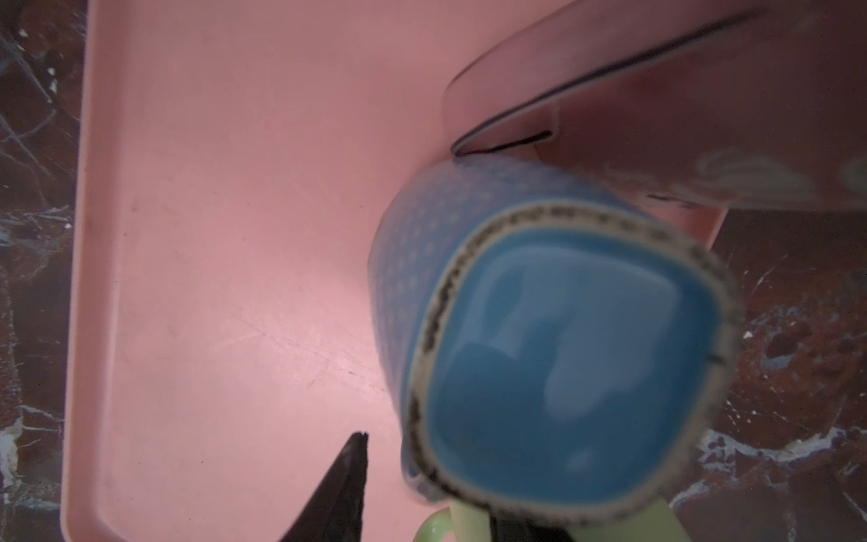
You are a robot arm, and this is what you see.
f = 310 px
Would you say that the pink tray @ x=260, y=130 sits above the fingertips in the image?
Yes
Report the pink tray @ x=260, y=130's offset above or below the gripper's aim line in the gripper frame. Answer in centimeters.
Up: 8.0cm
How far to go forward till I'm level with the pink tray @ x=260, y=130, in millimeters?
~86mm
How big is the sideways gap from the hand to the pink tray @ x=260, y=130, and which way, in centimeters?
Left: 6.9cm
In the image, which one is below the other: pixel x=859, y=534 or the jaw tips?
Pixel x=859, y=534
